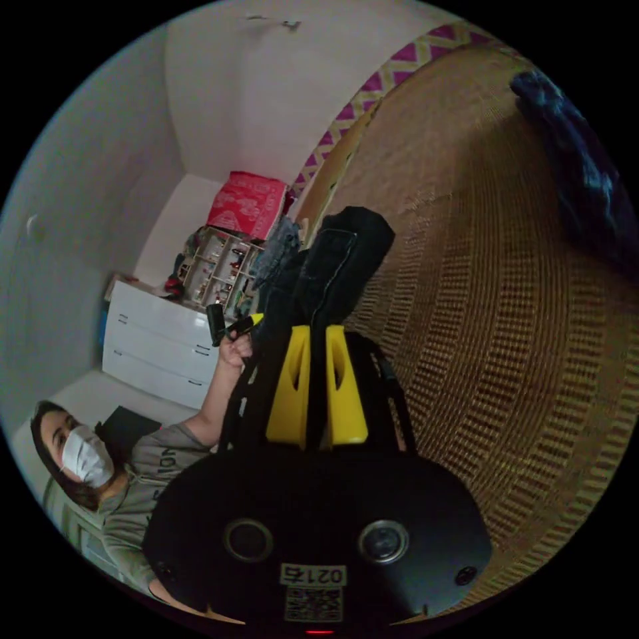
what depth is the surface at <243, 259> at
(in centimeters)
Around 290.6 centimeters

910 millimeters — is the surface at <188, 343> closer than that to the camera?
No

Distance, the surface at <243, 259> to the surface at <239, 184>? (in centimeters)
Around 125.7 centimeters

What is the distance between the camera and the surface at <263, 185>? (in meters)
Around 2.401 meters

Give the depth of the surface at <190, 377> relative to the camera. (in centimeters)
Around 222.9 centimeters

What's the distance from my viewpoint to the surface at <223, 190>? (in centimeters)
Around 232.1 centimeters

